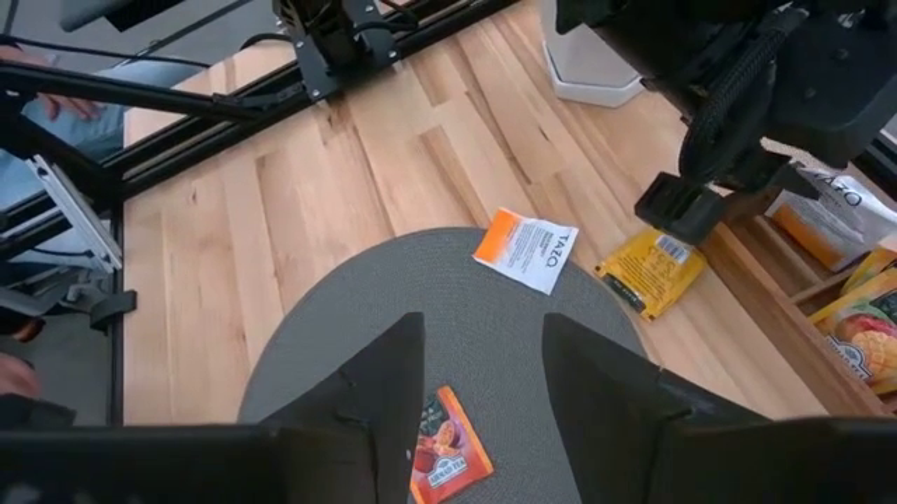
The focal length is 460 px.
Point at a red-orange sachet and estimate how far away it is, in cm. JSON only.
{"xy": [453, 464], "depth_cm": 35.7}
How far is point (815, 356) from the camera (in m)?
0.299
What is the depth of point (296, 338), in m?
0.447
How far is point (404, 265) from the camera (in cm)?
45.0
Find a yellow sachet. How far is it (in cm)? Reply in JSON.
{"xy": [652, 268], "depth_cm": 37.8}
